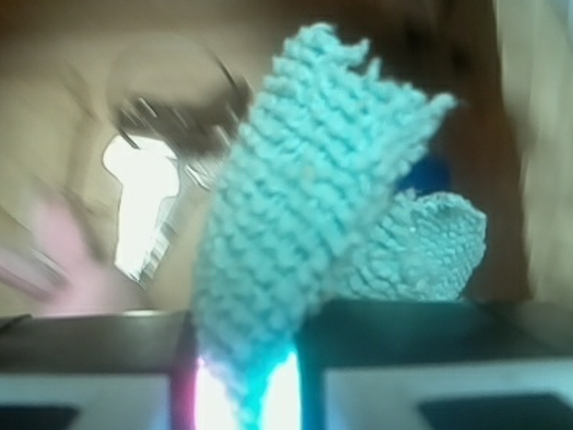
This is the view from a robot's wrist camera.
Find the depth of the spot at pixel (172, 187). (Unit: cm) Seen from the camera, the spot at pixel (172, 187) lies at a depth of 19 cm.
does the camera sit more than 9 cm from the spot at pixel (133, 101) Yes.
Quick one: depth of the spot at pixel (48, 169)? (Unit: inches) From the lens, the spot at pixel (48, 169) is about 7 in away.
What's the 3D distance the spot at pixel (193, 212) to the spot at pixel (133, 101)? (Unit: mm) The spot at pixel (193, 212) and the spot at pixel (133, 101) are 52 mm apart.
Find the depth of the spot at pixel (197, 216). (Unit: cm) The spot at pixel (197, 216) appears at a camera distance of 19 cm.
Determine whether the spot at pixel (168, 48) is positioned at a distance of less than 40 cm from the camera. Yes.
